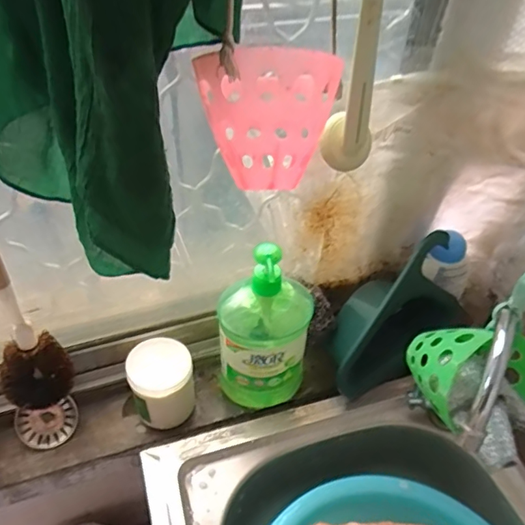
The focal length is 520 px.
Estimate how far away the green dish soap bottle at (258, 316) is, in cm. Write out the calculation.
Edges: (274, 243), (246, 407)
Actual span ≈ 21.1 cm
Span in pixels = √((274 - 246)² + (407 - 243)²) = 166 px
Distance from the camera = focal length × actual span / span in pixels = 520 × 21.1 / 166 = 66.1 cm
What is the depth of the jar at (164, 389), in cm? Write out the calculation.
Edges: (159, 337), (159, 429)
Actual span ≈ 12.3 cm
Span in pixels = 429 - 337 = 92 px
Distance from the camera = focal length × actual span / span in pixels = 520 × 12.3 / 92 = 69.5 cm
